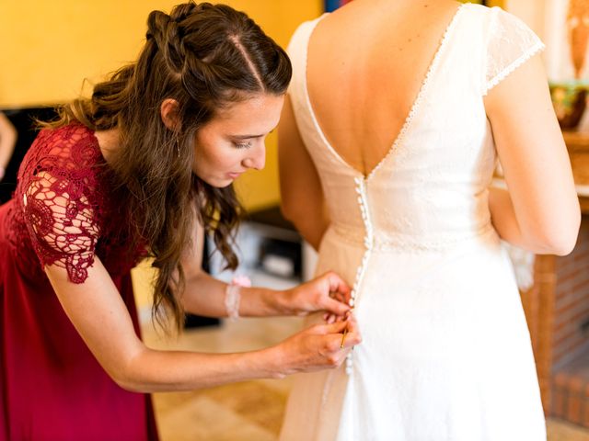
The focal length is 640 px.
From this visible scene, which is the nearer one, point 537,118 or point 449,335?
point 537,118

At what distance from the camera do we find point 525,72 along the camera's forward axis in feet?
3.05

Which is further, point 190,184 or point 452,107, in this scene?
point 190,184

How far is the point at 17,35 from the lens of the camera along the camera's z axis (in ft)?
9.55

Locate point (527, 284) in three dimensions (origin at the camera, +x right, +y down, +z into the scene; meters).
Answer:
(0.86, 0.24, 2.34)

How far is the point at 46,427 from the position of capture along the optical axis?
1220 mm

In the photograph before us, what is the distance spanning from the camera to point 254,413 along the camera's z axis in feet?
8.48

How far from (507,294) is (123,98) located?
2.47 feet

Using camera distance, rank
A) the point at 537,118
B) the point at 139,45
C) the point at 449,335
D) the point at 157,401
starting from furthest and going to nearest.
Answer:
the point at 139,45
the point at 157,401
the point at 449,335
the point at 537,118

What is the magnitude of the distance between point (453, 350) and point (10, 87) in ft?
8.40

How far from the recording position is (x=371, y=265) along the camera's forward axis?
1164mm

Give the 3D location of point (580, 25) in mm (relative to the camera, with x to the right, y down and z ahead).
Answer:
(954, -653, 2121)

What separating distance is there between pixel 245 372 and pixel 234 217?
16.6 inches

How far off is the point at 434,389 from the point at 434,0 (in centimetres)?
66

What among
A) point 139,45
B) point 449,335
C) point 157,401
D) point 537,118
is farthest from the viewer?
point 139,45

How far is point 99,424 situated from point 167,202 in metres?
0.50

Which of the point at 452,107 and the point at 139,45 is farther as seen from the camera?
the point at 139,45

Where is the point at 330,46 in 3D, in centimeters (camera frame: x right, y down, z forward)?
(6, -31, 112)

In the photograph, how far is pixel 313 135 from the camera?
1.17 m

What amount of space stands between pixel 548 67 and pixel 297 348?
1.67 meters

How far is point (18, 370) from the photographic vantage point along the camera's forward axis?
123cm

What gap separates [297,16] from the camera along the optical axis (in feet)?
12.4

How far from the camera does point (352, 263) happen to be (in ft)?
3.94
